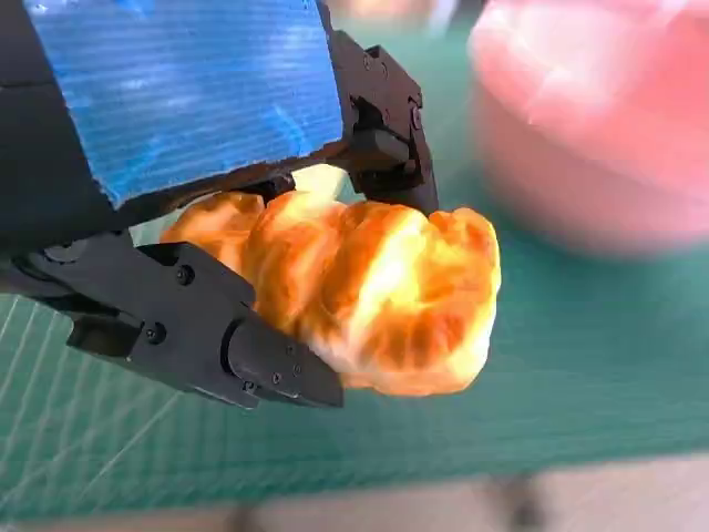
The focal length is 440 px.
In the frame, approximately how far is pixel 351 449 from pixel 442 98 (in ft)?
1.02

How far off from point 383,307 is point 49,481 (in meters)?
0.15

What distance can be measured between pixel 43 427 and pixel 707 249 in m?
0.39

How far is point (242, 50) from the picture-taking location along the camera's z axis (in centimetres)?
6.2

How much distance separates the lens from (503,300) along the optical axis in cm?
24.4

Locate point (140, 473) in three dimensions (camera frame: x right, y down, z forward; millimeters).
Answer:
(-83, 80, 167)

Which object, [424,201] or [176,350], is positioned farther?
[424,201]

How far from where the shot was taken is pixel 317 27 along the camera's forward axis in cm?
7.2

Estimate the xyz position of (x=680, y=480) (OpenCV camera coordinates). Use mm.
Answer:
(145, 94, 191)

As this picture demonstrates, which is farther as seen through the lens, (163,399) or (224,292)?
(163,399)

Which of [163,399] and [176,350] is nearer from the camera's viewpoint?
[176,350]

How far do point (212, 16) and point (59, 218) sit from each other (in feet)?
0.11

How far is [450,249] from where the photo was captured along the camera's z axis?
12.4 centimetres

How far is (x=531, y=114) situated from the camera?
19.2 centimetres

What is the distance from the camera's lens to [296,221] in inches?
4.71

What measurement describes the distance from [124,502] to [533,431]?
172mm

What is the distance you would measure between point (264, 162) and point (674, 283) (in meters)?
0.29

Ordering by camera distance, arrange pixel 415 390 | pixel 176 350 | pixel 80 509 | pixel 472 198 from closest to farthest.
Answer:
pixel 176 350 < pixel 415 390 < pixel 80 509 < pixel 472 198

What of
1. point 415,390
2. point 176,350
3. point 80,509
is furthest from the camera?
point 80,509

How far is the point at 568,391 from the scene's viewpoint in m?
0.21

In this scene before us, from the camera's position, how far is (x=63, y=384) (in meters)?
0.18

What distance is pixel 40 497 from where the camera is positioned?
15.9 cm

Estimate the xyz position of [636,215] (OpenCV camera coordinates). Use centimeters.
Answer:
(12.8, -2.4, 19.5)
